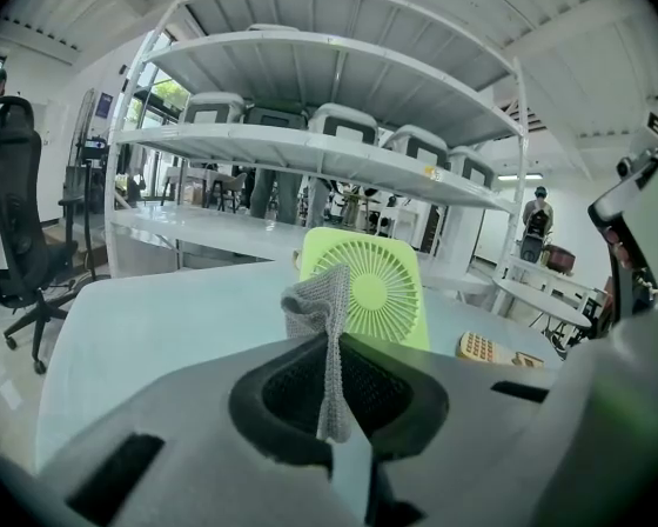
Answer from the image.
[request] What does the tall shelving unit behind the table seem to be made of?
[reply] It seems to be made of white painted metal.
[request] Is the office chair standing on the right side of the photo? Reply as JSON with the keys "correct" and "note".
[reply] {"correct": false, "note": "The office chair is on the left side of the photo."}
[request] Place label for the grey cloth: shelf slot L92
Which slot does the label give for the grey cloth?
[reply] Shelf slot L92
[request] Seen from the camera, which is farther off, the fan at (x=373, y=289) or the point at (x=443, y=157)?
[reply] the point at (x=443, y=157)
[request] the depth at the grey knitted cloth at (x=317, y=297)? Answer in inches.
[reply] around 4.7 in
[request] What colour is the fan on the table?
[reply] Light green
